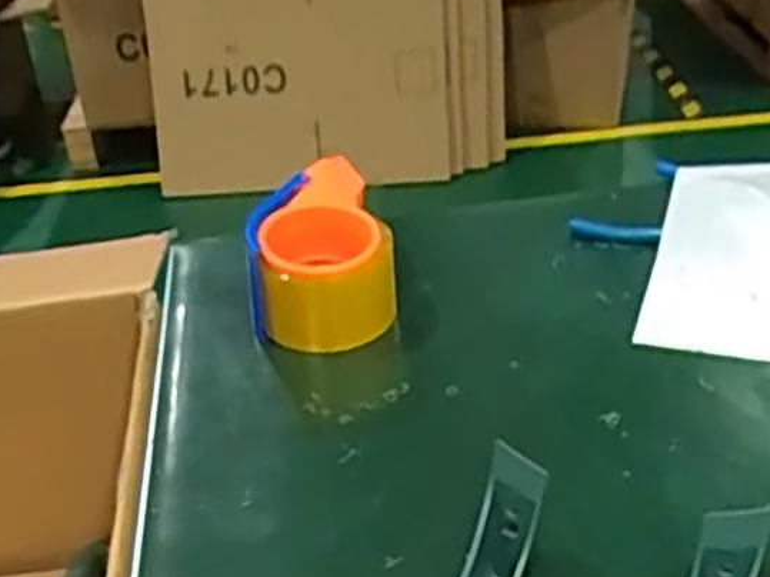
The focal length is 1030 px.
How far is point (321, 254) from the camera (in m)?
0.658
